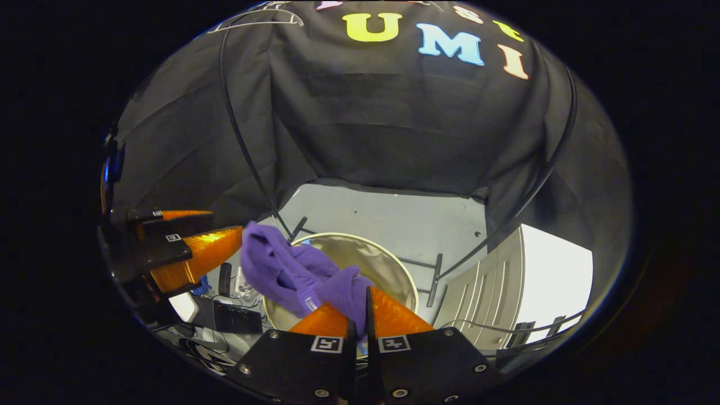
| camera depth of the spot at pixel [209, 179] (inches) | 25 |
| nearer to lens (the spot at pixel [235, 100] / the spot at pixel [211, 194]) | spot at pixel [235, 100] |
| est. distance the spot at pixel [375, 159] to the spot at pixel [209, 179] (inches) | 37 |
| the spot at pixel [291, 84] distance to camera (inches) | 27 |
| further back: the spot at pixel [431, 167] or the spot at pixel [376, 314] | spot at pixel [431, 167] |
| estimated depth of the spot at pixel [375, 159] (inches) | 40 |
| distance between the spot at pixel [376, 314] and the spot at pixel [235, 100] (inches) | 41 |
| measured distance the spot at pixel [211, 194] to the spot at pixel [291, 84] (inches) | 30 |
